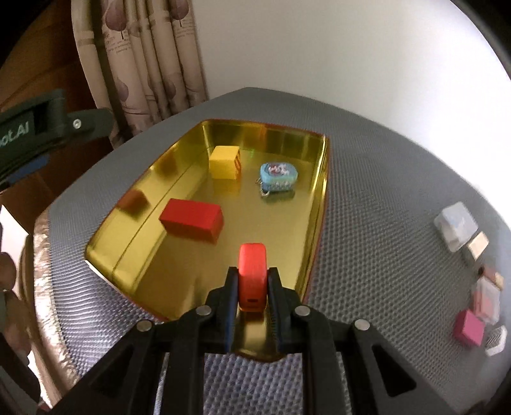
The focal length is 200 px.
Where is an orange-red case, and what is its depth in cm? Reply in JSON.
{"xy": [252, 275], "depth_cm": 10.8}
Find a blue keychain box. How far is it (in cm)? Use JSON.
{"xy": [278, 175], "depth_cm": 22.0}
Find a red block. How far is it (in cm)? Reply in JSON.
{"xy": [192, 220], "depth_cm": 19.3}
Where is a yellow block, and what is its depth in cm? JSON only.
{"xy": [225, 162], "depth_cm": 23.4}
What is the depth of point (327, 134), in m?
0.33
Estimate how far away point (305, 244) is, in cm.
19.6
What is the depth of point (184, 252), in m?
0.20
